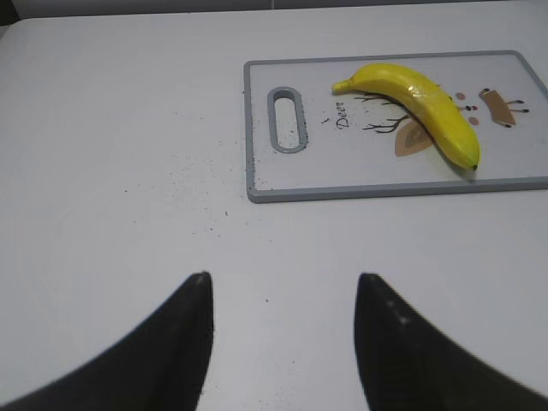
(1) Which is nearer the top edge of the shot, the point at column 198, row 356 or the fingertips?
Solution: the fingertips
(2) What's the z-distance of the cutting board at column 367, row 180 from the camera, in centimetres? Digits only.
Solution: 42.2
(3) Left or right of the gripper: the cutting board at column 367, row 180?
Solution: right
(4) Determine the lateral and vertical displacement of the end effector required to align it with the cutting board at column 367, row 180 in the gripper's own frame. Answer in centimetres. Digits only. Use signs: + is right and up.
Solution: [8.8, -6.2]
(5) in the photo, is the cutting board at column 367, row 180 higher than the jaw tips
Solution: yes
